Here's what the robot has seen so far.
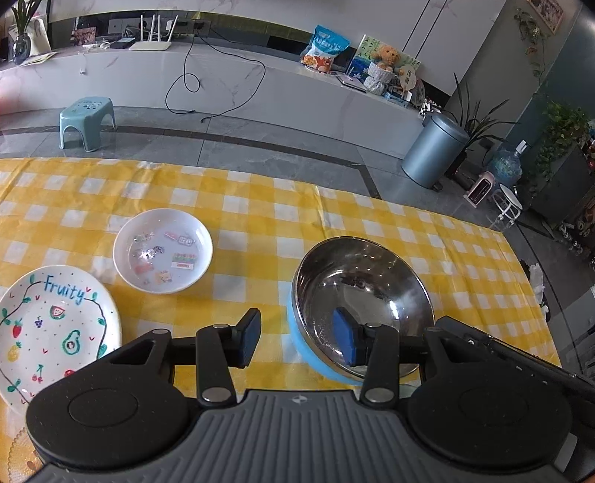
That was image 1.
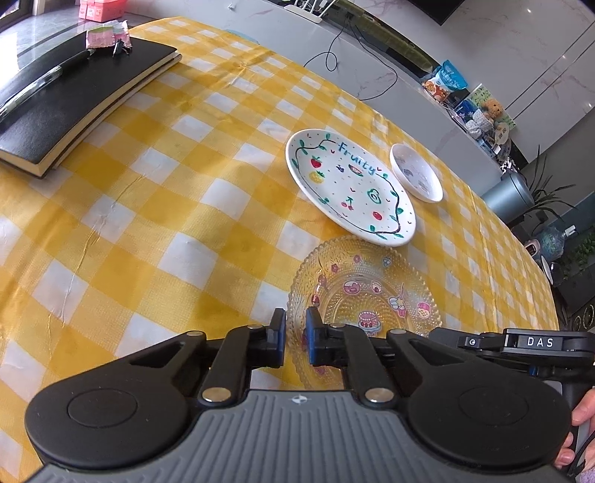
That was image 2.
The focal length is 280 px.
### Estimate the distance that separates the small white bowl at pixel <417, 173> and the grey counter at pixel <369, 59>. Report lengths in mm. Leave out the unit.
1114

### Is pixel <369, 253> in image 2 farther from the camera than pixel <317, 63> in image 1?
no

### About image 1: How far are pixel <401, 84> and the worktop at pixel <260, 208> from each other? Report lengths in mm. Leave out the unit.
1435

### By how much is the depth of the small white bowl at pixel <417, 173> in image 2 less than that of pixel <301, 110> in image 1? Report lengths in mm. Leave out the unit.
884

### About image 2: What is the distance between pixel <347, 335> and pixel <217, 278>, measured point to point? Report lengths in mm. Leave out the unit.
89

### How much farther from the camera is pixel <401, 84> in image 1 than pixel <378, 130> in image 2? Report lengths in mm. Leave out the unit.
912

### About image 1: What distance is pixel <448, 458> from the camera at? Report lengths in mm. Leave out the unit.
36

